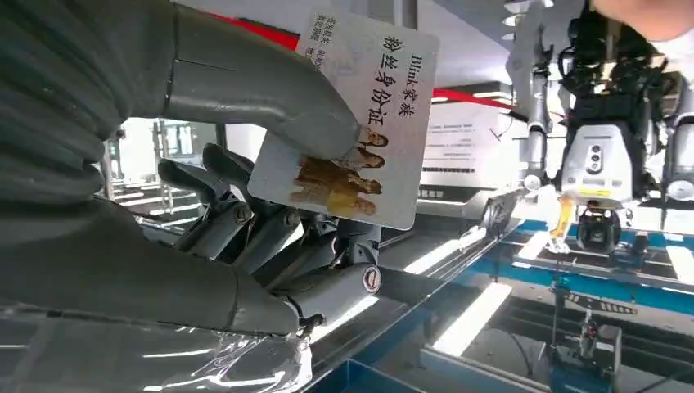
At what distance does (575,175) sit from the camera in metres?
1.775

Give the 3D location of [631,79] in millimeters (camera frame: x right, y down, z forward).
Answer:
(1301, -551, 1602)

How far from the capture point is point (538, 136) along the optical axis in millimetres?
1970

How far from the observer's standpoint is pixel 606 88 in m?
1.708

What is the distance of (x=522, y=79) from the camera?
3.147 metres

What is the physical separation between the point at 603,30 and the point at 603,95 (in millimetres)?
358

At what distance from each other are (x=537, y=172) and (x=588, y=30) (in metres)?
0.751

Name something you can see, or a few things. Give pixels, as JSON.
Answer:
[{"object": "card", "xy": [401, 139]}]

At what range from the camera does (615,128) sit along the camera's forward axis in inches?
64.19

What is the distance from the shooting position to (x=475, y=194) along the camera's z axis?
984.3 cm

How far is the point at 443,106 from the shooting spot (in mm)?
9507

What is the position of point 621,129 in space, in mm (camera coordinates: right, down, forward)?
(1274, -323, 1626)

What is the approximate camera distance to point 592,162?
67.46 inches
